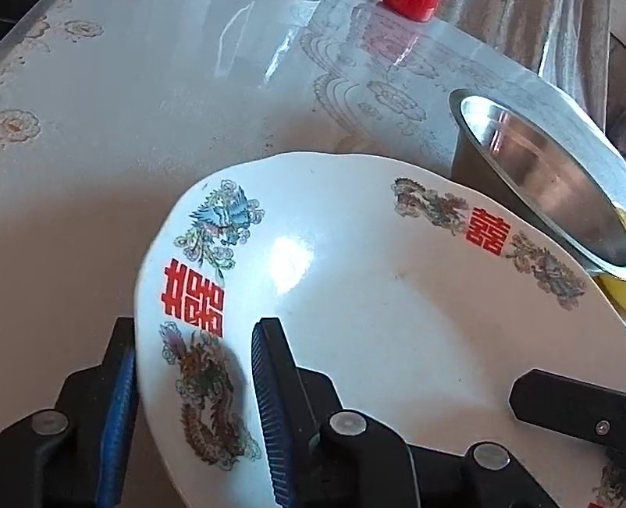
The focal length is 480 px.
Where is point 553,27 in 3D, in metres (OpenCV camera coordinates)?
(1.041, -0.856, 1.627)

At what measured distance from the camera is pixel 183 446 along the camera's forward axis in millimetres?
95

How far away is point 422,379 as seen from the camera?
0.575 feet

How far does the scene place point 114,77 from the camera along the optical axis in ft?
0.772

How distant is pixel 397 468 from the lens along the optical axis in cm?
7.3

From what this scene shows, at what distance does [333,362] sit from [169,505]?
7.4 centimetres

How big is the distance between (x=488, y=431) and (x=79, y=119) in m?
0.225

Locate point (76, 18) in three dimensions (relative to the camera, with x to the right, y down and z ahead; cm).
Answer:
(-15.4, -16.0, 26.6)

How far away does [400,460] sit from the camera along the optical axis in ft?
0.248

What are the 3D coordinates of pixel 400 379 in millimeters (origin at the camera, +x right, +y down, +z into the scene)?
(34, 46, 172)

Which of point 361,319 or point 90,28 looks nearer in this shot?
point 361,319

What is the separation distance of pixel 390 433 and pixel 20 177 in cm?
16.5

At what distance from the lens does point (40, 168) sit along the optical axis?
17.2 cm

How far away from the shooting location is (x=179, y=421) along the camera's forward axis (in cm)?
9.9

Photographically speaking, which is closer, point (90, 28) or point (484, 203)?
point (484, 203)

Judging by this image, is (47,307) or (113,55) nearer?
(47,307)

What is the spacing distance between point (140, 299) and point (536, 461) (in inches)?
6.15

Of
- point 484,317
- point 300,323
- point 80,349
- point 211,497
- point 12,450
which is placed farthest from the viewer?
point 484,317

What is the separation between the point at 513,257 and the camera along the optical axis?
8.27 inches

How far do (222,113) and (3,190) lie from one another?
0.134 metres

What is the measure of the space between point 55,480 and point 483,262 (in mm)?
190

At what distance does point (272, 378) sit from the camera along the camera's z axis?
0.099 meters

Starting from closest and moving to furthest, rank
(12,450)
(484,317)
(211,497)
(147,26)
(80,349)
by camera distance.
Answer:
(12,450)
(211,497)
(80,349)
(484,317)
(147,26)
